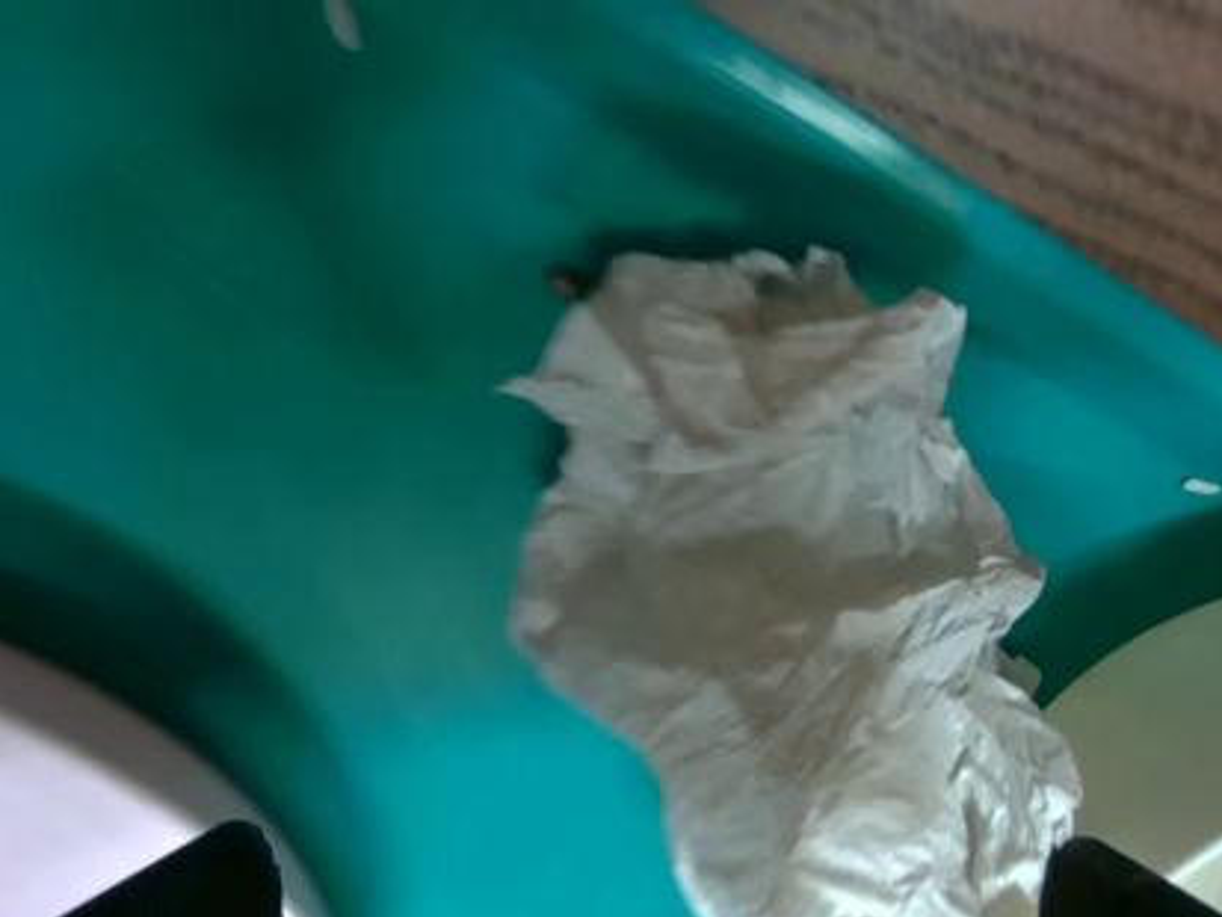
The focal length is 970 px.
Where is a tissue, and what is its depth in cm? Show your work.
Pixel: (782, 581)
Opposite edges: (553, 683), (1036, 593)
Size in the image = sqrt((1036 - 553)^2 + (683 - 593)^2) = 491 px
Physical size: about 6.0 cm
Distance = focal length * physical size / size in the image = 970 * 6.0 / 491 = 11.9 cm
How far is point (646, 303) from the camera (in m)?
0.107
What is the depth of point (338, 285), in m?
0.118
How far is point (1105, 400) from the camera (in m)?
0.132
